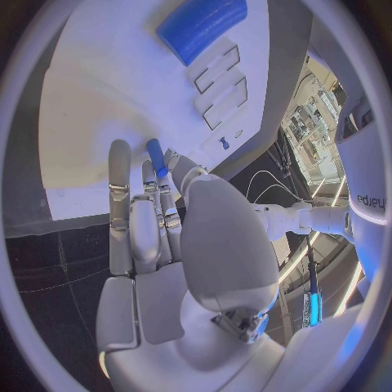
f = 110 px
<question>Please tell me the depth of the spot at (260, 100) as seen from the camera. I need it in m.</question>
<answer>Approx. 0.166 meters</answer>
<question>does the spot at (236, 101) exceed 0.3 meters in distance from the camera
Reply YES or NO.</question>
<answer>NO</answer>
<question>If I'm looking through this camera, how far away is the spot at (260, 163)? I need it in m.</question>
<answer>Approx. 0.650 meters</answer>
